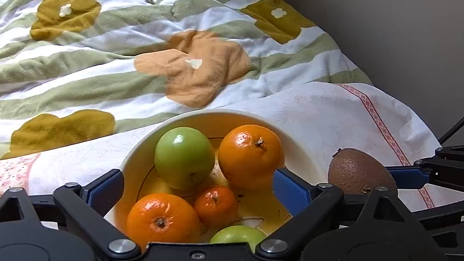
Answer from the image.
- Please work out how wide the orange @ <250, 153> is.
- I'd say 5.8 centimeters.
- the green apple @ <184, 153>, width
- 5.1 centimeters
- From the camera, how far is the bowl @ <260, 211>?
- 22.6 centimeters or so.
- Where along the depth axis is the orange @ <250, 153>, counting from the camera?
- The depth is 21.1 centimeters.
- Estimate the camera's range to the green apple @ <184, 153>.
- The camera is 20.9 centimeters from the green apple @ <184, 153>.
